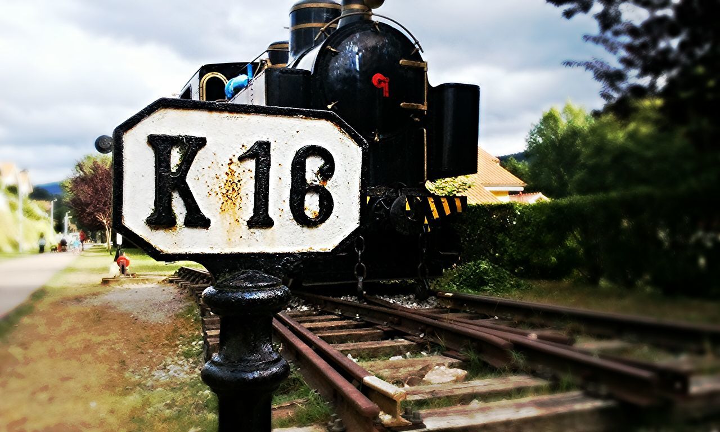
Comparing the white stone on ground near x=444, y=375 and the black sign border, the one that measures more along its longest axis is the black sign border.
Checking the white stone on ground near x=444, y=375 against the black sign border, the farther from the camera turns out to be the white stone on ground.
